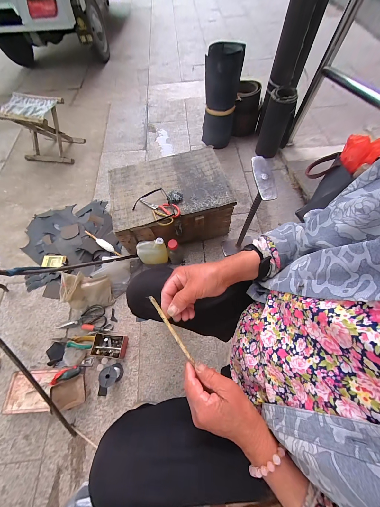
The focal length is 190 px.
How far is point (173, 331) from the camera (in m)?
0.29
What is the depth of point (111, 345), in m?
0.70
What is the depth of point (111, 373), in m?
0.63
